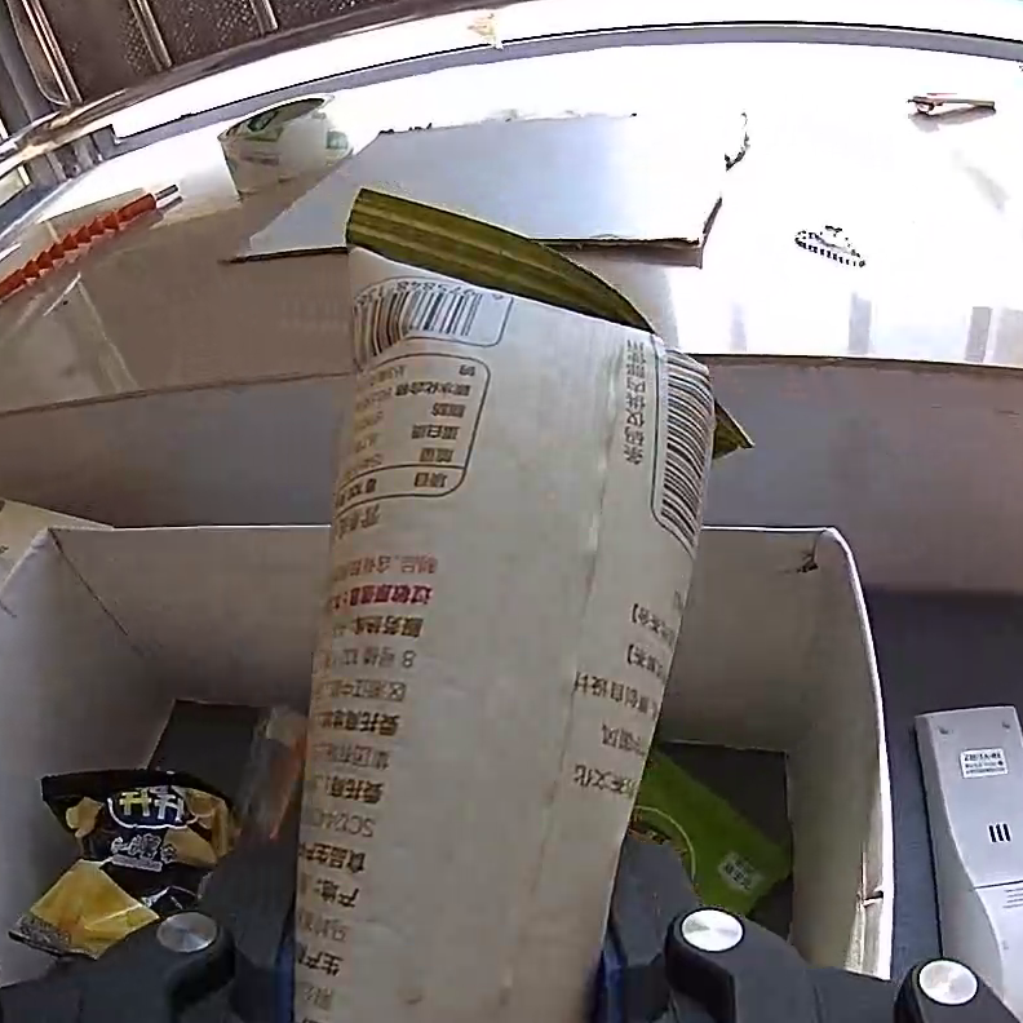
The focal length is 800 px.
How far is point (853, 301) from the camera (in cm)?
26.7
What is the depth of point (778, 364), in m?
0.257
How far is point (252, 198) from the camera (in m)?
0.519
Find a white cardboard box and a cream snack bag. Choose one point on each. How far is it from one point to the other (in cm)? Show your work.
White cardboard box: at (832, 668), depth ~ 20.2 cm
Cream snack bag: at (496, 720), depth ~ 8.1 cm
Offset in the image plane ~ 10.4 cm
Depth offset = 20.2 - 8.1 = 12.1 cm
Distance = sqrt(offset in the image plane**2 + depth offset**2) = sqrt(10.4**2 + 12.1**2) = 16.0 cm
